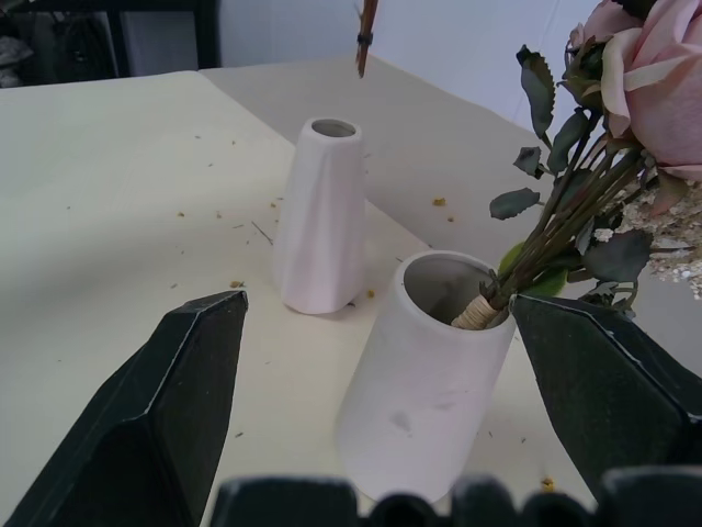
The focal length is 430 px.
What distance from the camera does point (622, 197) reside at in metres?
0.14

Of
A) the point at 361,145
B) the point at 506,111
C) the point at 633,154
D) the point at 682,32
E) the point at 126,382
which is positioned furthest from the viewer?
the point at 506,111

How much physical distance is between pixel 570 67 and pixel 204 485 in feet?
0.54

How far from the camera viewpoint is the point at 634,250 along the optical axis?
0.449 ft

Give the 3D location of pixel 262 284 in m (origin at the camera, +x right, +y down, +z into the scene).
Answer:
(-0.071, 0.019, 0.368)

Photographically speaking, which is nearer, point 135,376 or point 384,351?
point 135,376

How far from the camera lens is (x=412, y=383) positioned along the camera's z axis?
0.19 meters

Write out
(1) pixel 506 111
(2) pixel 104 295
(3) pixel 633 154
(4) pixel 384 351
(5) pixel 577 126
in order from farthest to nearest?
(1) pixel 506 111 > (2) pixel 104 295 > (4) pixel 384 351 > (5) pixel 577 126 > (3) pixel 633 154

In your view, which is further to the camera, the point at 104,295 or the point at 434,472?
the point at 104,295

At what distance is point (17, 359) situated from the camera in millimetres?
283

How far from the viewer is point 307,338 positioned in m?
0.33

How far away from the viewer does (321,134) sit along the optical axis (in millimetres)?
293

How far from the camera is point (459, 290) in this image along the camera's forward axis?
215 millimetres

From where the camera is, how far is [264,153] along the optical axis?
0.55m

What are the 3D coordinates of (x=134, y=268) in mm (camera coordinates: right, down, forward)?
(-178, 5, 362)

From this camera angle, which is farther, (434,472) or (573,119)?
(434,472)

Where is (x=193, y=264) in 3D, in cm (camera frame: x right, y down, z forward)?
(-13.2, 0.2, 37.5)

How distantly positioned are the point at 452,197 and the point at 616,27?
1.271ft

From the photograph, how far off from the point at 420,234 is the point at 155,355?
1.319ft

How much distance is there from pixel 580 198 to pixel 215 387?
0.13m

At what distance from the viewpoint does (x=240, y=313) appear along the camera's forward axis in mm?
103

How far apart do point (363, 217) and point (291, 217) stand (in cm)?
5.3

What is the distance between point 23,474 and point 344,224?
237mm
